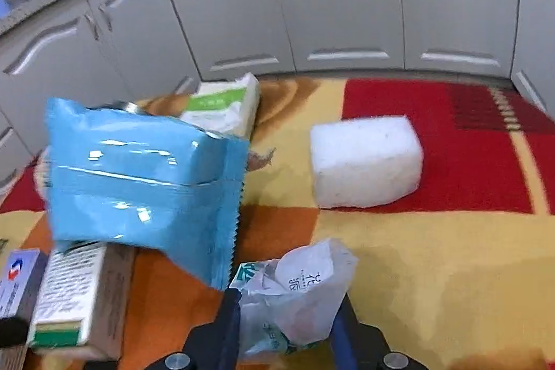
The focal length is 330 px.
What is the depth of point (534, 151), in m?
0.169
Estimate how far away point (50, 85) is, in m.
0.674
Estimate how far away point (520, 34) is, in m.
0.817
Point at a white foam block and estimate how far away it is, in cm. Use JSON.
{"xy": [366, 160], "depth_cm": 15.5}
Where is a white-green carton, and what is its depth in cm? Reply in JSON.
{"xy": [223, 104], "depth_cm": 23.5}
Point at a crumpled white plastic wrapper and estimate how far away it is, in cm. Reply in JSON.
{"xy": [297, 297], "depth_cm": 10.7}
